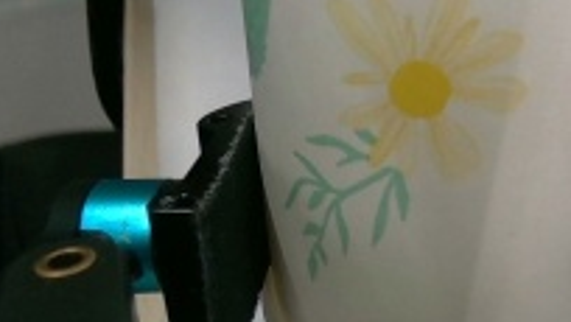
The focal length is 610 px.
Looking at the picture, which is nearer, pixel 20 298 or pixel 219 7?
pixel 20 298

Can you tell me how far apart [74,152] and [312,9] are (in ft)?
1.100

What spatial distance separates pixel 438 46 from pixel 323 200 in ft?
0.086

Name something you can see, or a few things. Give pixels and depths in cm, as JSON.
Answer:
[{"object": "flowered paper cup", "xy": [429, 93], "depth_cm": 6.9}]

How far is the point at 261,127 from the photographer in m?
0.087

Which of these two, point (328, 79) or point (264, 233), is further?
point (264, 233)

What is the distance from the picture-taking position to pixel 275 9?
75mm

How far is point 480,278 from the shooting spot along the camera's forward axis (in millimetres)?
77

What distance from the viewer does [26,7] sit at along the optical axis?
143.5 centimetres

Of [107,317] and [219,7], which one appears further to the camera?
[219,7]

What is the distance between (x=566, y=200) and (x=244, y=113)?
53mm

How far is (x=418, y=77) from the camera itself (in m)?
0.069

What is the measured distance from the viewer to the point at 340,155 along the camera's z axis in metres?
0.077

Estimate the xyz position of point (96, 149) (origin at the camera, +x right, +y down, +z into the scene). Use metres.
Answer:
(-0.108, -0.006, 0.382)

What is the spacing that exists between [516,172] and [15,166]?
0.360 metres

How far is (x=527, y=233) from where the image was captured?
7.4cm

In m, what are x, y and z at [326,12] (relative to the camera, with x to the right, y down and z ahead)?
(0.005, -0.017, 0.071)

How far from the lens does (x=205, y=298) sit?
0.265 feet
